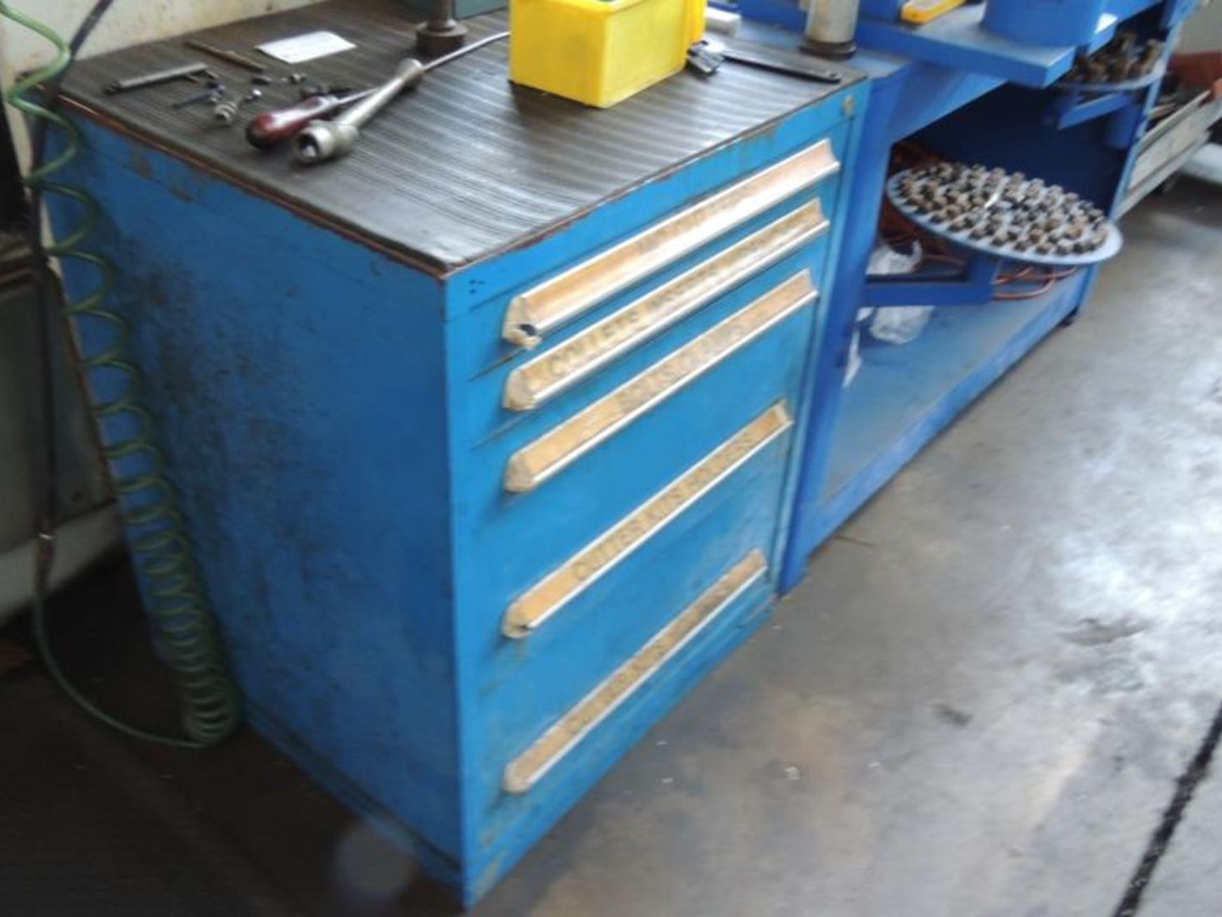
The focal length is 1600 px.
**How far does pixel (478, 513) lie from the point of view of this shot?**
Around 188.0 cm

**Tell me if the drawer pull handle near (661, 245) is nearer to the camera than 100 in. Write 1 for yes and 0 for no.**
1

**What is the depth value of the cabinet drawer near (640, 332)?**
Around 196.4 cm

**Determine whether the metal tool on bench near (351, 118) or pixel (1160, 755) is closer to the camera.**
The metal tool on bench near (351, 118)

